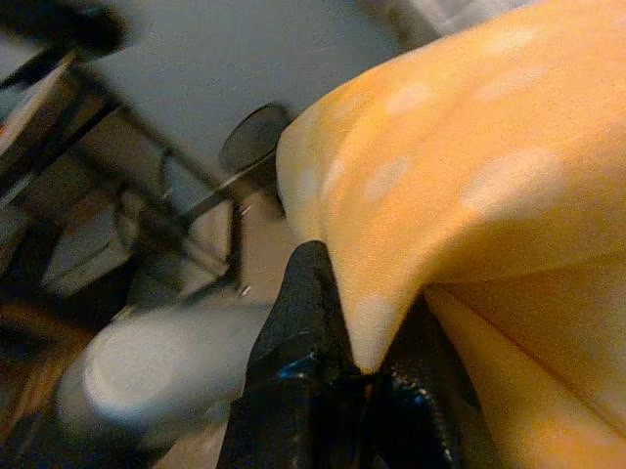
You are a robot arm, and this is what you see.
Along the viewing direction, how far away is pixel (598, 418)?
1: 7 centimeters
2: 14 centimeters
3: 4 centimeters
1
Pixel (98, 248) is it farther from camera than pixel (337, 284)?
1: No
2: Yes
2
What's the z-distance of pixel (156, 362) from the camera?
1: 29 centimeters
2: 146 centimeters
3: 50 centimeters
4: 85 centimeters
1
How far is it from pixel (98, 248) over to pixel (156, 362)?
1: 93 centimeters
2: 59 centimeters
1
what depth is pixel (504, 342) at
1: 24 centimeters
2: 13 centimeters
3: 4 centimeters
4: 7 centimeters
4
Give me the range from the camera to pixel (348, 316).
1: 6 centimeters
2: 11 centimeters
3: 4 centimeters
1
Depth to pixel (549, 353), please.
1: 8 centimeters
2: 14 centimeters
1
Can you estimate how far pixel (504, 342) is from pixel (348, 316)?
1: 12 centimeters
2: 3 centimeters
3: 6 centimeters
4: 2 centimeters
2
